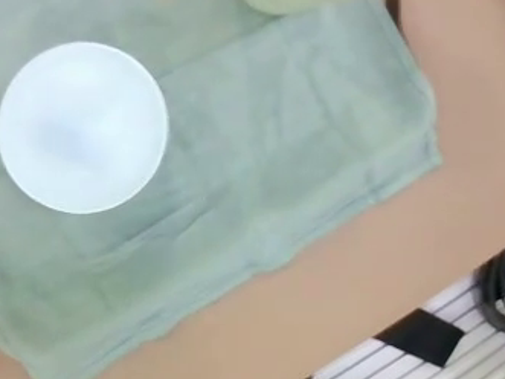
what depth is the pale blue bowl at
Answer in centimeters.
35.5 centimetres
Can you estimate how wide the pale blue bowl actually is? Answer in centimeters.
11.7 centimetres
